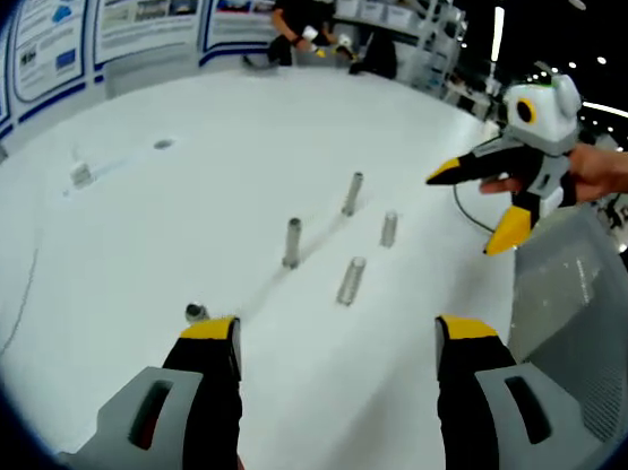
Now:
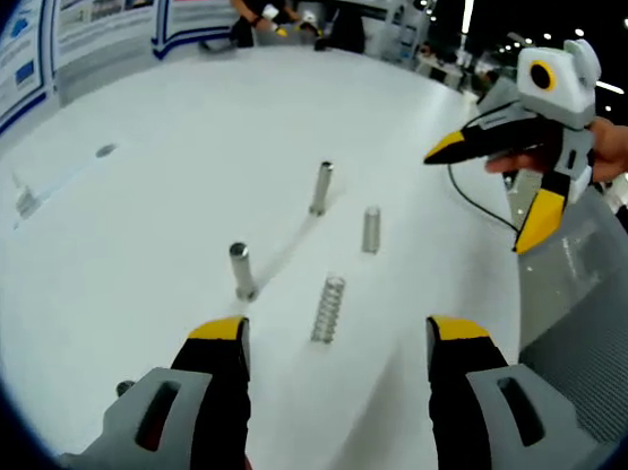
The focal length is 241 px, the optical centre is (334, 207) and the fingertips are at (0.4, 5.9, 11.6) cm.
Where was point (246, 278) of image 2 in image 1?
[292, 250]
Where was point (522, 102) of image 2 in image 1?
[512, 133]
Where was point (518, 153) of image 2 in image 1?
[507, 174]
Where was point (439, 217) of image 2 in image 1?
[443, 227]
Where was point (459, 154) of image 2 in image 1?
[456, 177]
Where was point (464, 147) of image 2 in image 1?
[459, 171]
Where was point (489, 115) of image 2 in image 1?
[485, 145]
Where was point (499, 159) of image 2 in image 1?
[490, 182]
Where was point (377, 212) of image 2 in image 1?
[394, 217]
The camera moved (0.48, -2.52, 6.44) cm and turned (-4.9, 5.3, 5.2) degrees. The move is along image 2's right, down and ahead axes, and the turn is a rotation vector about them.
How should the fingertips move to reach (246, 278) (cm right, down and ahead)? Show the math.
In image 1: (292, 250)
Lens distortion: too large to triangulate
Depth ≈ 14.3 cm
Right of the camera ≈ -5.7 cm
Down from the camera ≈ 4.6 cm
From the fingertips = (right, down, depth) - fingertips = (-5.7, 4.6, 14.3) - (0.4, 5.9, 11.6) = (-6.1, -1.3, 2.7) cm
Between the fingers? no
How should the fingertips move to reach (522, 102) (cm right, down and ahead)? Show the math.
In image 1: (512, 133)
Lens distortion: too large to triangulate
Depth ≈ 16.3 cm
Right of the camera ≈ 18.2 cm
Down from the camera ≈ -10.2 cm
From the fingertips = (right, down, depth) - fingertips = (18.2, -10.2, 16.3) - (0.4, 5.9, 11.6) = (17.8, -16.1, 4.7) cm
Between the fingers? no
